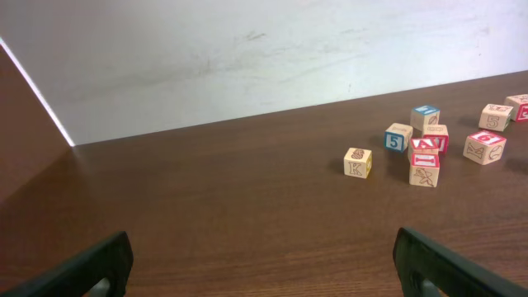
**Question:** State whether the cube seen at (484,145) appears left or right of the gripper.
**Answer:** Right

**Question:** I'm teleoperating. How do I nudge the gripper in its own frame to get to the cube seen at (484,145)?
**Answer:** Right: 27.8 cm; down: 7.2 cm; forward: 23.3 cm

